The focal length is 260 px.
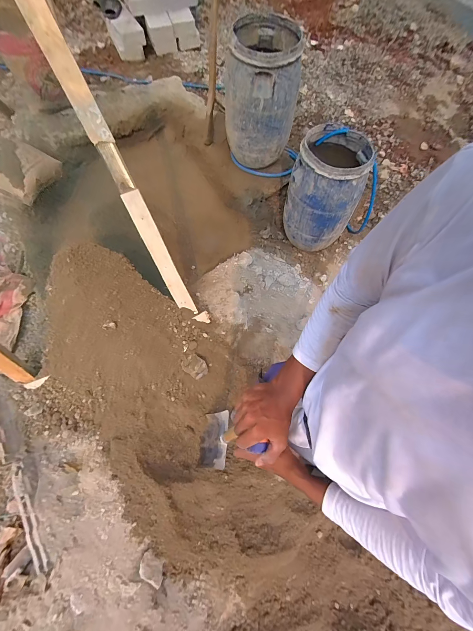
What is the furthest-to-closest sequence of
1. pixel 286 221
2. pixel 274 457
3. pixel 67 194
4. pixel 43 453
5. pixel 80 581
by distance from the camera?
pixel 67 194, pixel 286 221, pixel 43 453, pixel 80 581, pixel 274 457

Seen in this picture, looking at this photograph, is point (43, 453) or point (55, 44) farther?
point (43, 453)

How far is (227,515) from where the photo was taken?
1.198 m

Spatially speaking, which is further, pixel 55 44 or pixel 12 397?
pixel 12 397

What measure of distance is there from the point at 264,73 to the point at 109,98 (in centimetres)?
135.7

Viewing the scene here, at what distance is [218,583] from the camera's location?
1.139 meters

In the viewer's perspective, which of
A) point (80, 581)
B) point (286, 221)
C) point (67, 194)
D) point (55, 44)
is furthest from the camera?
point (67, 194)

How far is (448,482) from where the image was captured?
178 millimetres

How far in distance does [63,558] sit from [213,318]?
1140 mm

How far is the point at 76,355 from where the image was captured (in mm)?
1241

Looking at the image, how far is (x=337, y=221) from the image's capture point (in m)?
1.409

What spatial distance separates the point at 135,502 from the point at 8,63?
240.5cm

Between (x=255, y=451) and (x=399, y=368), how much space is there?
0.331m

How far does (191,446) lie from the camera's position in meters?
1.318

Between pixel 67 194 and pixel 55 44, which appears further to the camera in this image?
pixel 67 194

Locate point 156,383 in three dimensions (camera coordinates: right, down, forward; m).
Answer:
(-0.386, 0.331, 1.288)

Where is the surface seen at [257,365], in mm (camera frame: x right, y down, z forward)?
(114, 267, 1385)

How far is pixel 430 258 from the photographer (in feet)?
0.577

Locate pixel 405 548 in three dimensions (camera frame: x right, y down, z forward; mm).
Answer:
(231, 317, 350)

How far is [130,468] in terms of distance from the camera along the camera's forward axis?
1175mm

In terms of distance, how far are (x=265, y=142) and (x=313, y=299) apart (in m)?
0.982

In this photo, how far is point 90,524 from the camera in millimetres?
1106

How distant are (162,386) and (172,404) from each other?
0.104m
